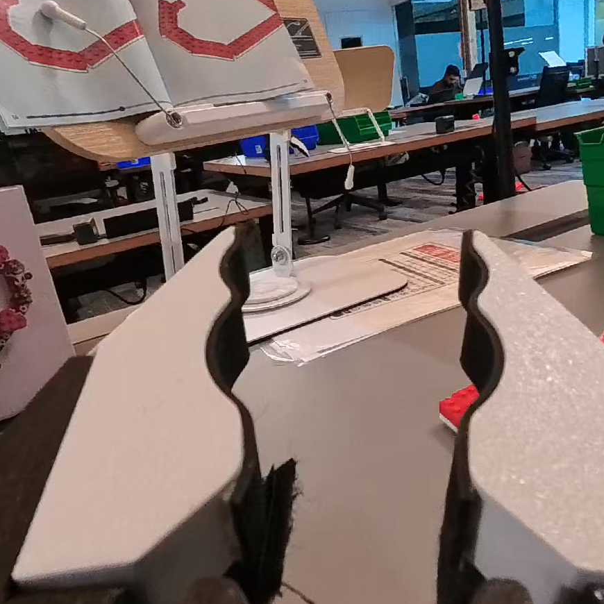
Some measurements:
### Would the spot at pixel column 177, row 284 be farther from the viewpoint than the spot at pixel column 384, row 257?
(A) No (B) Yes
(A) No

### Identify the one closer to the camera: the spot at pixel column 407, row 527 or the spot at pixel column 283, row 353.
(A) the spot at pixel column 283, row 353 (B) the spot at pixel column 407, row 527
(B) the spot at pixel column 407, row 527

### Checking: how far is the spot at pixel column 440, row 428 from my camera right now?
(A) 11.1 inches (B) 21.2 inches
(A) 11.1 inches

### Now find how far the spot at pixel column 407, row 527 is from the spot at pixel column 269, row 270.
(A) 33.6 inches (B) 7.4 inches (C) 15.7 inches (D) 3.4 inches
(C) 15.7 inches

### What's the distance to the spot at pixel column 452, row 251 from the camera position?
(A) 46.6 inches (B) 22.3 inches
(B) 22.3 inches

### What's the range from the camera to the spot at pixel column 269, row 270?
(A) 142.8 inches (B) 42.8 inches (C) 78.2 inches (D) 23.4 inches
(D) 23.4 inches

